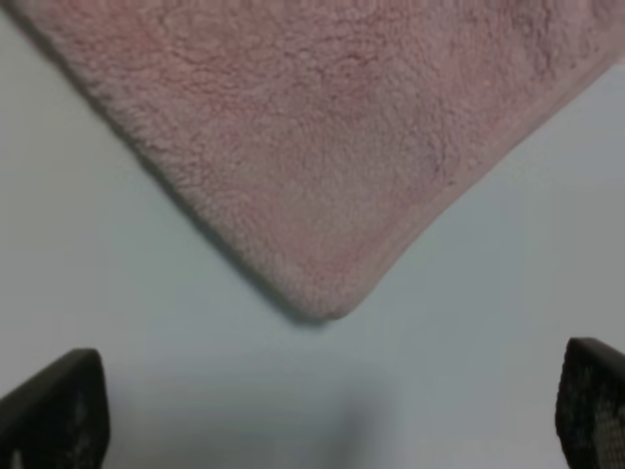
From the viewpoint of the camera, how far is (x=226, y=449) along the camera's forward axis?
20.6 centimetres

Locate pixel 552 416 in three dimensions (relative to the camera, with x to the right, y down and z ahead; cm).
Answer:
(10.1, 7.6, 25.5)

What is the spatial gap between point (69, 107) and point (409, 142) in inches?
3.99

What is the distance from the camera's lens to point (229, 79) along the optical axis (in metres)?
0.169

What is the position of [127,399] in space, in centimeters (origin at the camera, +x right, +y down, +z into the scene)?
(-5.9, 5.1, 19.0)

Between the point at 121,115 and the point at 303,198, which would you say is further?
the point at 303,198

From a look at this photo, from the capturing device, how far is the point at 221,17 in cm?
16.4

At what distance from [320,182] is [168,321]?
0.213 ft

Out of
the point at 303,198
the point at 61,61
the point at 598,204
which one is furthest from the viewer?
the point at 598,204

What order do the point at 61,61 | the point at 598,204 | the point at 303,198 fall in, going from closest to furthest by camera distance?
the point at 61,61 < the point at 303,198 < the point at 598,204

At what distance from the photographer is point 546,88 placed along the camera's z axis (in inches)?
8.05

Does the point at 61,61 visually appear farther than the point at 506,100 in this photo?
No

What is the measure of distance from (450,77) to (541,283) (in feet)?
0.300

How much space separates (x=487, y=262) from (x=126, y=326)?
12.9 cm

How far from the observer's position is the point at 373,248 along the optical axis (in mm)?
192

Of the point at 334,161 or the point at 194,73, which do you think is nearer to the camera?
the point at 194,73

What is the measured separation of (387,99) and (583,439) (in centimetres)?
11.5

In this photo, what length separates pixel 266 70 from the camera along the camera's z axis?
0.172 metres

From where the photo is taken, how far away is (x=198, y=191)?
173mm

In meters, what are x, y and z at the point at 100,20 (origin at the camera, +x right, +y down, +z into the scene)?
(-0.055, -0.055, 0.154)

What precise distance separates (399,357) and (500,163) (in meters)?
0.079

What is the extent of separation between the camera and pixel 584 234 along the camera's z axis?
0.233m

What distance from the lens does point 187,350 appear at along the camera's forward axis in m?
0.192
